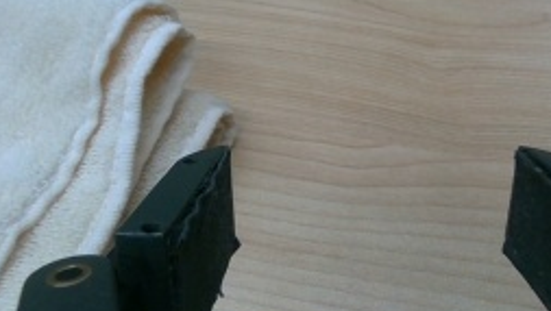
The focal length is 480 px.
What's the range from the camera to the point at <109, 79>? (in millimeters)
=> About 159 millimeters from the camera.
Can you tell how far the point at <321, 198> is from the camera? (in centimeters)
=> Around 17.2 centimeters.
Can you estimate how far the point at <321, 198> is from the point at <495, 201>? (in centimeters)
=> My estimate is 6.1 centimeters.
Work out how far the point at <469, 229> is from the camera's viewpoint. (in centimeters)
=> Roughly 15.3 centimeters.
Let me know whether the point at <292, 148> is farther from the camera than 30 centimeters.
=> No.
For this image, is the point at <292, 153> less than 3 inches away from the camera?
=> No.
